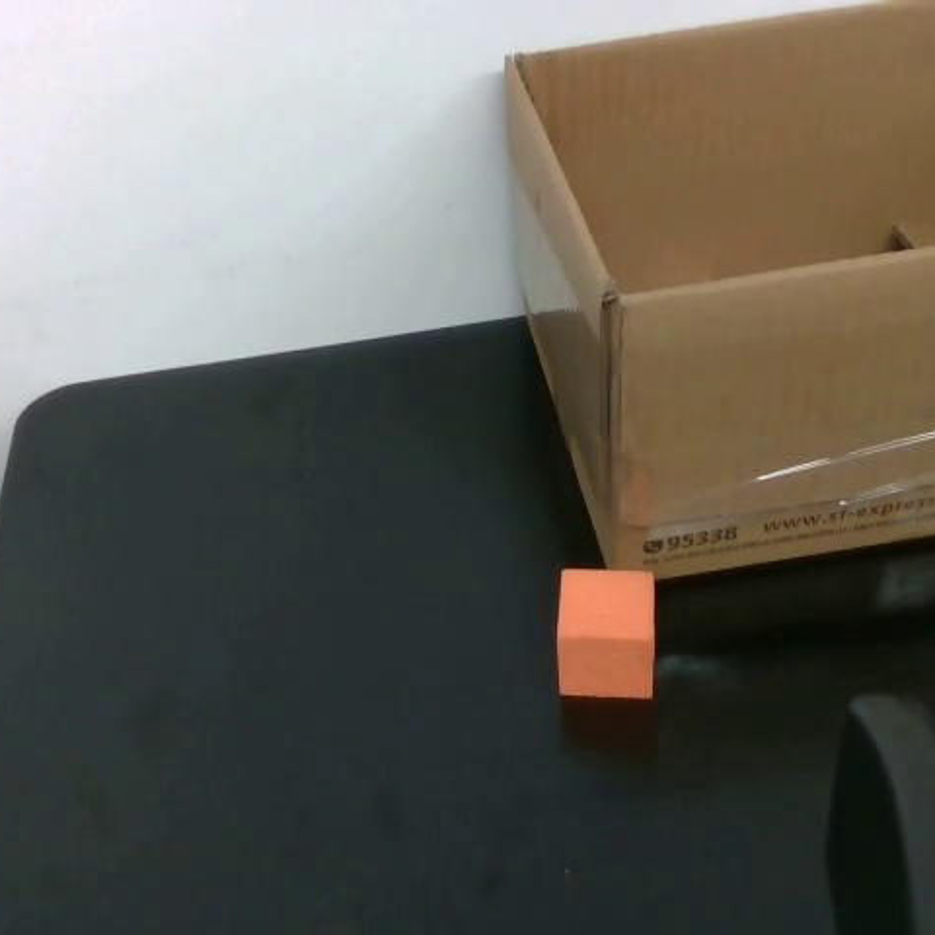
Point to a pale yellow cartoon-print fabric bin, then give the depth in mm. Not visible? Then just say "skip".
skip
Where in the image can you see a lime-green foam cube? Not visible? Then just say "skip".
skip
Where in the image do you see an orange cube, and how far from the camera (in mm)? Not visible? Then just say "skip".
(606, 632), 450 mm
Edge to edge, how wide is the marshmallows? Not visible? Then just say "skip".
skip
